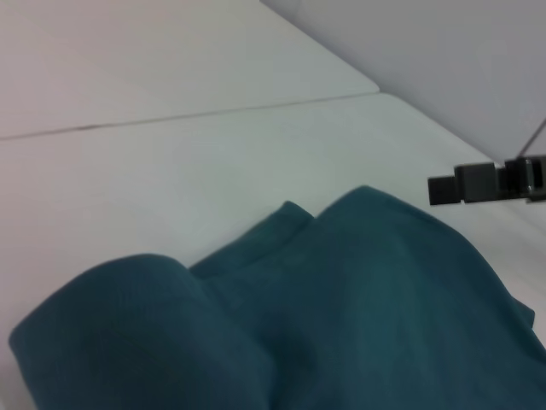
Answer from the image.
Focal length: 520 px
1. How far would I have to move to get from the surface at column 415, row 31 to the surface at column 485, row 154 in a straight line, in inches? Round it. Write numbers in words.
Seven inches.
2. Guess how far the surface at column 53, row 393 is from the lens. Answer in inches. Round it. Write numbers in words.
Seven inches.
3. Could you estimate how far the surface at column 485, row 154 is from the camera, in inches? Round it. Write numbers in words.
Twenty-six inches.
4. I need to know which of the surface at column 380, row 47 and the surface at column 519, row 348 is farther from the camera.
The surface at column 380, row 47.
5. the surface at column 31, row 139 further than 26 inches from cam
No.
6. I'm trying to figure out if the surface at column 50, row 99 or the surface at column 415, row 31 is closer to the camera. Which?
The surface at column 50, row 99.
7. How far does the surface at column 31, row 139 sit from the surface at column 50, row 99, in inches? Round it. Write numbers in words.
Two inches.
